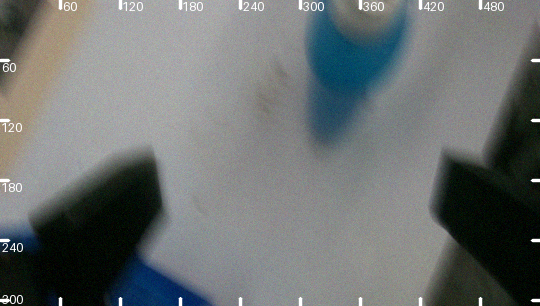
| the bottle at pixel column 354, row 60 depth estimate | 5.6 in. |
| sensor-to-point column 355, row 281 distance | 11.2 in. |
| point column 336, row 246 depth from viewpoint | 11.5 in. |
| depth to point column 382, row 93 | 12.0 in. |
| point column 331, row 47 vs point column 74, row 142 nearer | Point column 331, row 47. |
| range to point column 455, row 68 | 11.7 in. |
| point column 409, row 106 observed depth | 11.8 in. |
